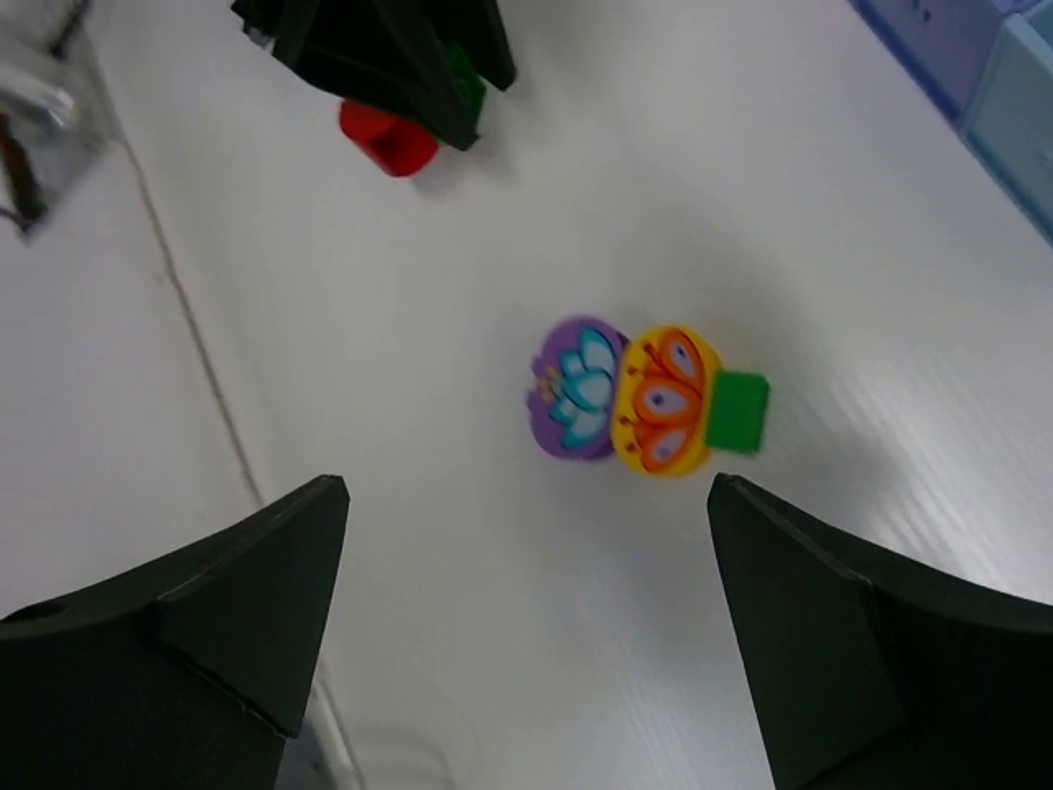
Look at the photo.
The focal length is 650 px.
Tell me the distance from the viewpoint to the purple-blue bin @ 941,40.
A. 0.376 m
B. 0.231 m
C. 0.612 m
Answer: B. 0.231 m
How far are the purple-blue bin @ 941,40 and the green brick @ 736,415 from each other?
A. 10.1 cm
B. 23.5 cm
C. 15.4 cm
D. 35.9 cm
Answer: C. 15.4 cm
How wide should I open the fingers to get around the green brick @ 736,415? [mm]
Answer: 21 mm
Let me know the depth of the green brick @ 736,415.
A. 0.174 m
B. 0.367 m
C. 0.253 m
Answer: C. 0.253 m
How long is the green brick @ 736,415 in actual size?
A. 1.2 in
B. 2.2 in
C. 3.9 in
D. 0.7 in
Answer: A. 1.2 in
